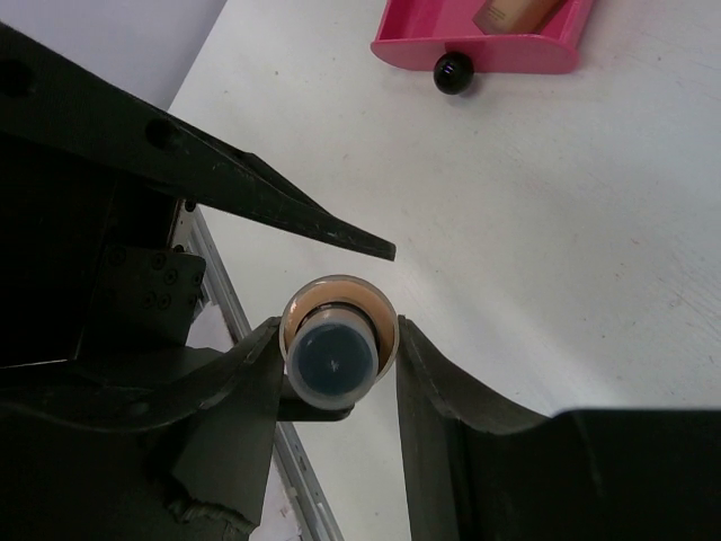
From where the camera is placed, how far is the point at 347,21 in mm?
472

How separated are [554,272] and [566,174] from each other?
6.5cm

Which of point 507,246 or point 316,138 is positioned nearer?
point 507,246

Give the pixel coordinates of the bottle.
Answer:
(332, 355)

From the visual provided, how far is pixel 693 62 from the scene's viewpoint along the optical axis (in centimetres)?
25.1

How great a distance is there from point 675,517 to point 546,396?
0.858ft

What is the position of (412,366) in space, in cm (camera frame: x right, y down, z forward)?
(1.2, 2.0, 9.8)

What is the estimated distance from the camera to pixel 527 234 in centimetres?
29.5

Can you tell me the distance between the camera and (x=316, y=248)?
1.420 feet

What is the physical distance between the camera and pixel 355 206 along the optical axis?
409mm

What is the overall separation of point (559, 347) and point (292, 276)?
10.48 inches

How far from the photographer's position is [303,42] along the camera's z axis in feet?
1.710

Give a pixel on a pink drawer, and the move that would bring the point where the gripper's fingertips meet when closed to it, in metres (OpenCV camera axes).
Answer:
(484, 51), offset (0.093, -0.175, 0.157)

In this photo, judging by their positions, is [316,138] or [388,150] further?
[316,138]

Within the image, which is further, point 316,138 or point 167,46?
point 167,46

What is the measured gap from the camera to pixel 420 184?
1.194 feet

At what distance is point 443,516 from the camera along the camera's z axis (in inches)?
2.65

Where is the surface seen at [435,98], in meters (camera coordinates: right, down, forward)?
(0.063, -0.151, 0.371)

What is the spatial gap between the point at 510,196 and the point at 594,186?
0.054 m
